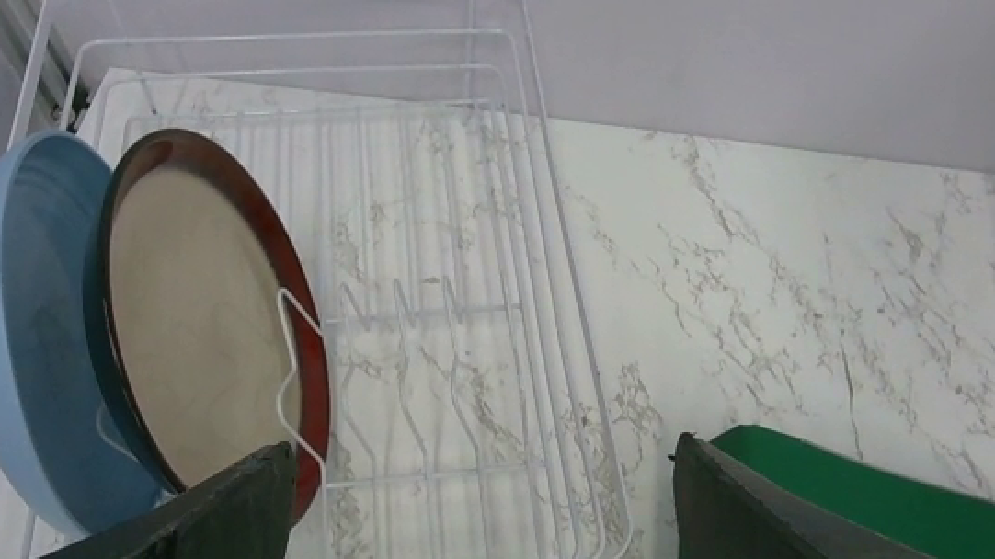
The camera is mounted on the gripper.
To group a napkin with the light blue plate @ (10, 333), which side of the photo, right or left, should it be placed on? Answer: left
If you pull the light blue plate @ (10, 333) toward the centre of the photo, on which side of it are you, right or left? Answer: right
